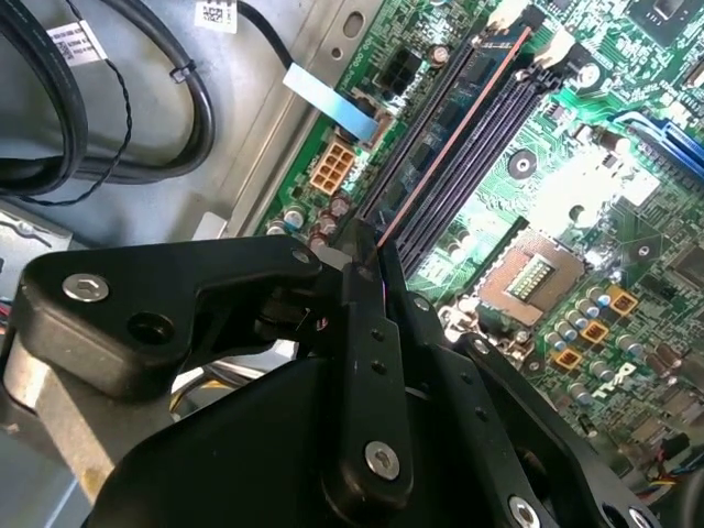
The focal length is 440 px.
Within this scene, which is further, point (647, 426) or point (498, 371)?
point (647, 426)

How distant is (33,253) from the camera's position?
0.452 feet

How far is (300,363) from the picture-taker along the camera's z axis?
8.6cm

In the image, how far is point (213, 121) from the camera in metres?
0.174

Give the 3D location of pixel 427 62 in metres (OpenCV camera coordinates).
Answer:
(0.028, -0.073, 0.157)

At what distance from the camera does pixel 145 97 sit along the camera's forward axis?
17.3 centimetres

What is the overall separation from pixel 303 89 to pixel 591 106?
0.113 metres

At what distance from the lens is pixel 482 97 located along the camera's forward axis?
0.156m

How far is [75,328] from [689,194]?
0.228 m

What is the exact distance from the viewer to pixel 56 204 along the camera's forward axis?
0.180 m

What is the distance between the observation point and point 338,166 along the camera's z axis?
0.165 meters

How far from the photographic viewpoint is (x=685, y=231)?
0.195m

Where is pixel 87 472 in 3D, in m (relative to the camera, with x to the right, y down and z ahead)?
(-0.037, 0.030, 0.061)

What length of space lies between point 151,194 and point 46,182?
0.129 feet

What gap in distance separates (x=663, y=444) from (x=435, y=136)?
0.204 metres

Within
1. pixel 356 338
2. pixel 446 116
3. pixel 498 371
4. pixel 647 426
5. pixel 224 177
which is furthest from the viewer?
pixel 647 426

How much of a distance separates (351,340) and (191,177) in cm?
13.1

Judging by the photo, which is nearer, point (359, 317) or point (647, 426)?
point (359, 317)

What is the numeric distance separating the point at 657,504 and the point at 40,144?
31.1cm

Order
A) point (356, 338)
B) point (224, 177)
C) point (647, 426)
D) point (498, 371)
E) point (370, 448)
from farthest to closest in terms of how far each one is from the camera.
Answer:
point (647, 426)
point (224, 177)
point (498, 371)
point (356, 338)
point (370, 448)

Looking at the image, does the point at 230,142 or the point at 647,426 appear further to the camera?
the point at 647,426

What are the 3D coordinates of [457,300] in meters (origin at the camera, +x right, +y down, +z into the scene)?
(0.049, 0.018, 0.203)

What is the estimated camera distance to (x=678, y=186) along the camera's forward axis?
0.185 m
